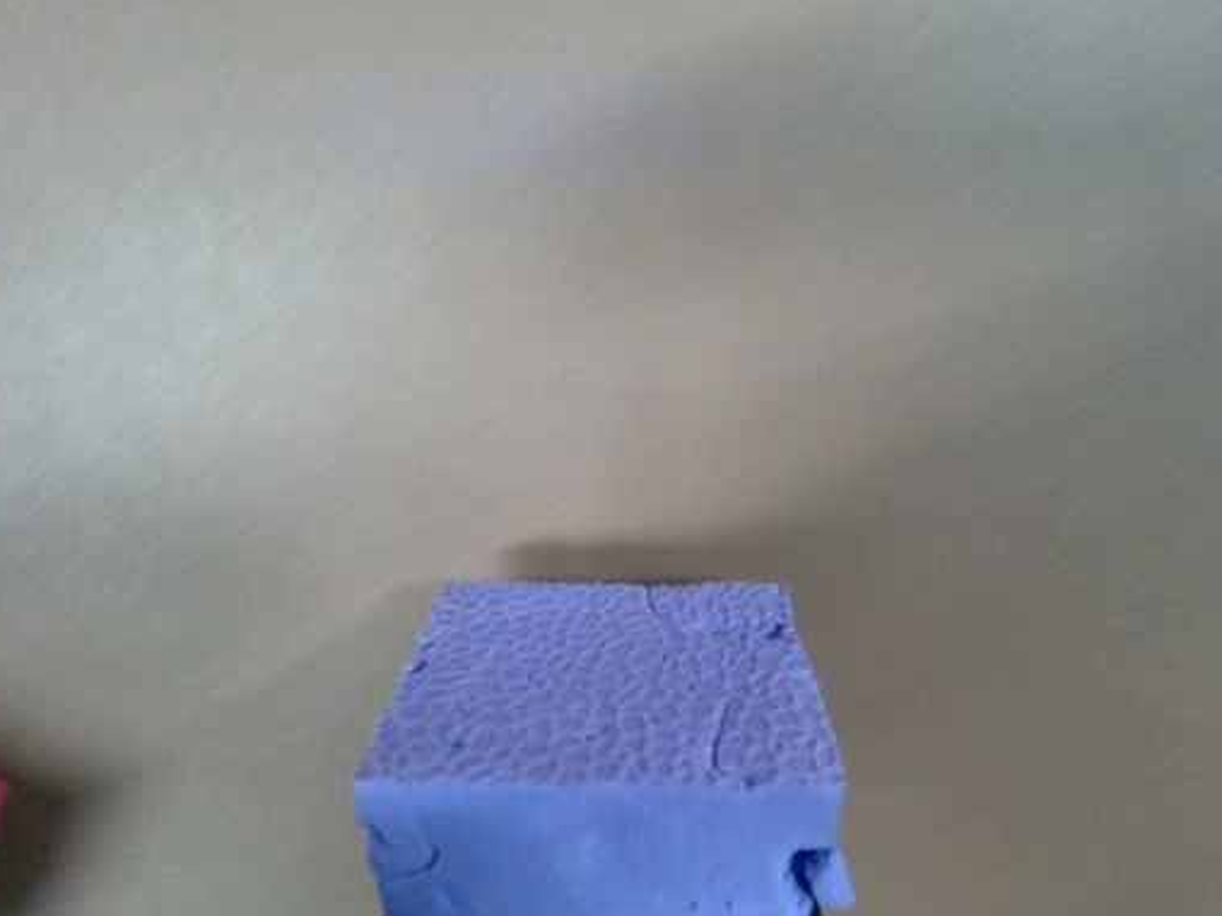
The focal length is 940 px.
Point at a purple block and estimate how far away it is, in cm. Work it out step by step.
Position in the image: (601, 784)
Opposite edges: (371, 858), (832, 844)
Span in pixels = √((832 - 371)² + (858 - 844)²) = 461 px
Physical span ≈ 5.7 cm
Distance = focal length × physical span / span in pixels = 940 × 5.7 / 461 = 11.6 cm
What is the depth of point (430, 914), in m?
0.121
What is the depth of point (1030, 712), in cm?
20.3
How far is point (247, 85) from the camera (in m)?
0.153
